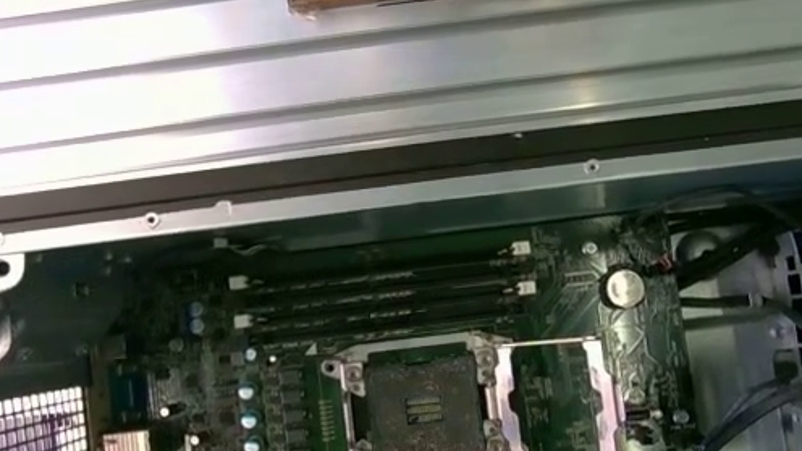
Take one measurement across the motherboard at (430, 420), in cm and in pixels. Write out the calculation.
Physical size ≈ 30.2 cm
Edges: (103, 439), (692, 406)
Apparent size = √((692 − 103)² + (439 − 406)²) = 590 px
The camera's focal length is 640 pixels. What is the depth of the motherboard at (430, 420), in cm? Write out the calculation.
Depth = focal length × physical size / apparent size = 640 × 30.2 / 590 = 32.8 cm
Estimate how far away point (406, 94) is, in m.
0.377
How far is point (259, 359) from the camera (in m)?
0.343
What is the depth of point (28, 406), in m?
0.262
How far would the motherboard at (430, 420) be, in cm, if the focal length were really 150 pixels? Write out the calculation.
Depth = focal length × physical size / apparent size = 150 × 30.2 / 590 = 7.7 cm
